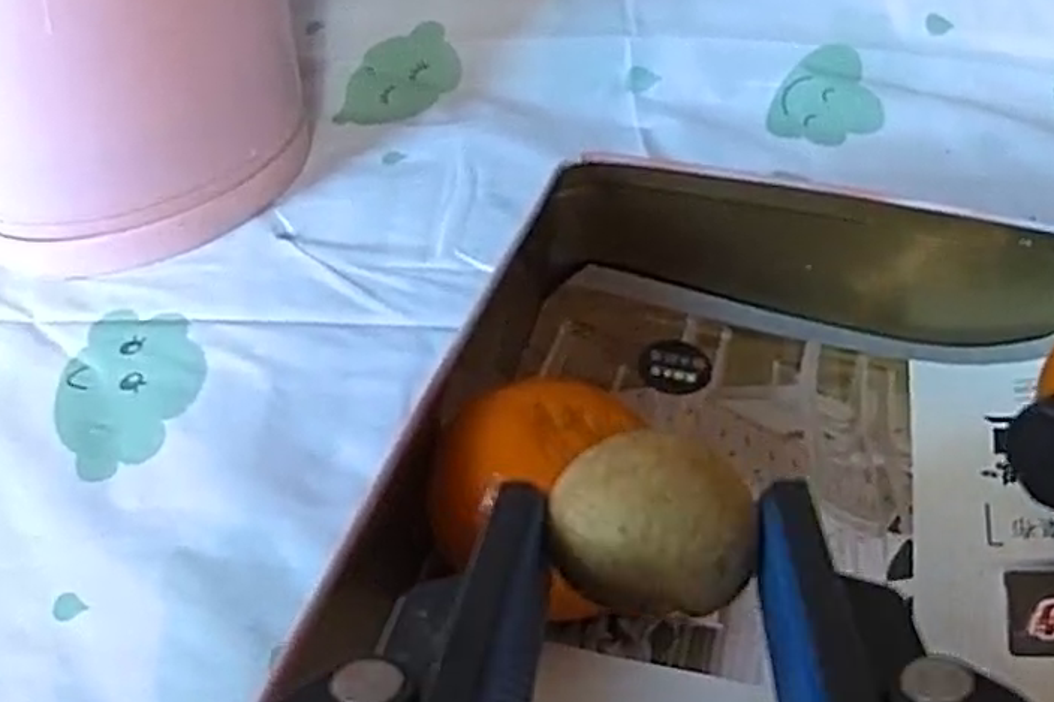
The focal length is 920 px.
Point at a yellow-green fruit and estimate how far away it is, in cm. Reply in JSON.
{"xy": [649, 514], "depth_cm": 10.7}
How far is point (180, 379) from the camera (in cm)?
21.6
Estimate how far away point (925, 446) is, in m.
0.21
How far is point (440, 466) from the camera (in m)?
0.16
